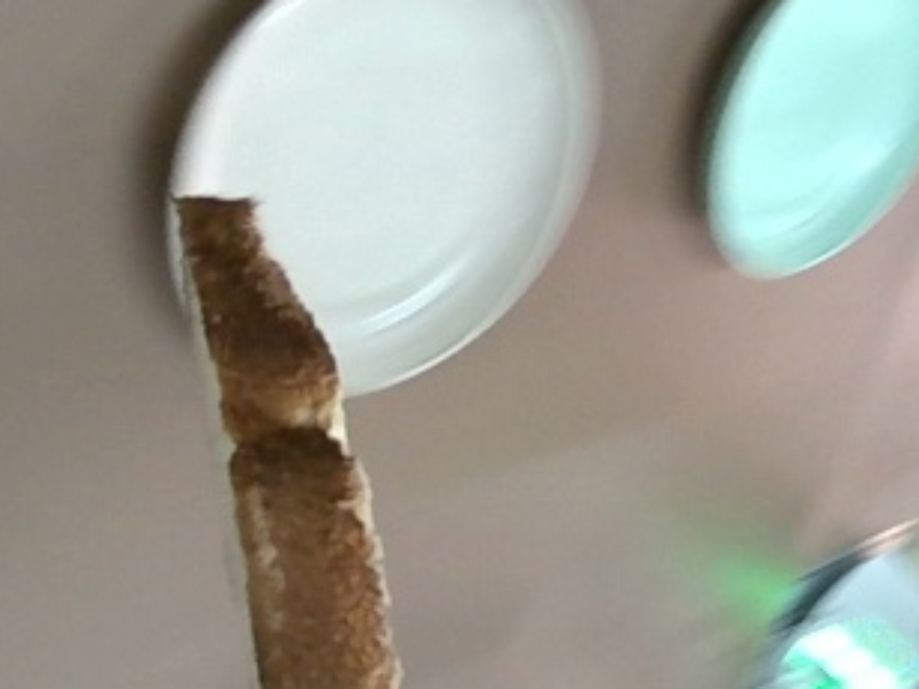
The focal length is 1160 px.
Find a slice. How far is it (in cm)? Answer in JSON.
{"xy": [306, 558], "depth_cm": 14.1}
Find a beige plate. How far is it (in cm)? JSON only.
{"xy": [441, 109], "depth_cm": 48.9}
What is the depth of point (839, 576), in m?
1.042
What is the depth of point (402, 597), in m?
0.663
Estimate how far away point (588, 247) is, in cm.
61.0
